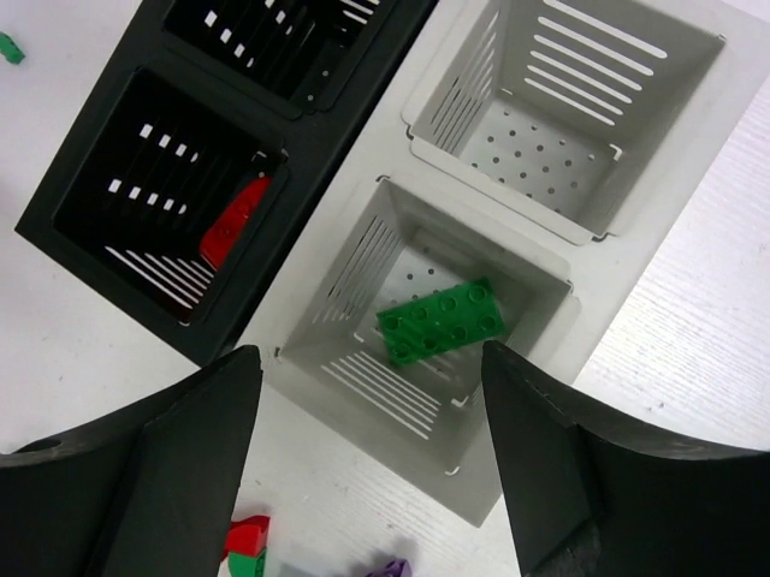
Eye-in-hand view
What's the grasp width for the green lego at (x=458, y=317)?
roughly 3.0cm
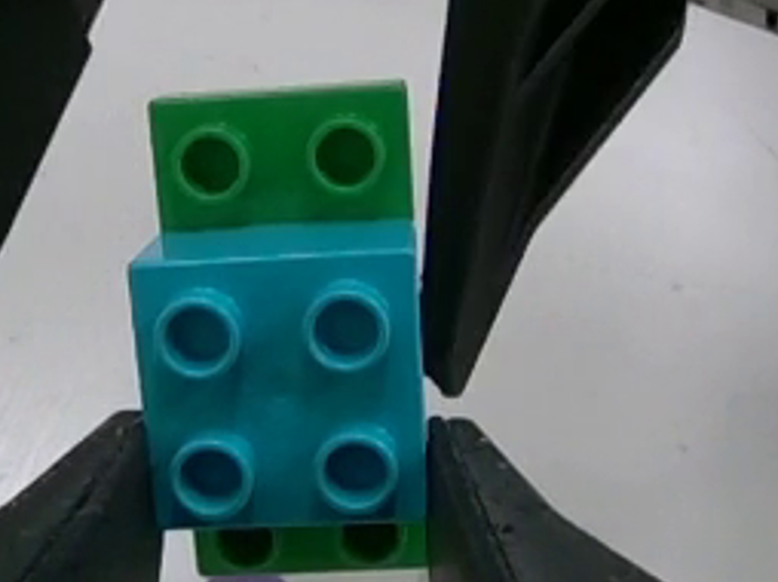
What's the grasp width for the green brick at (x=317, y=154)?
roughly 1.5cm
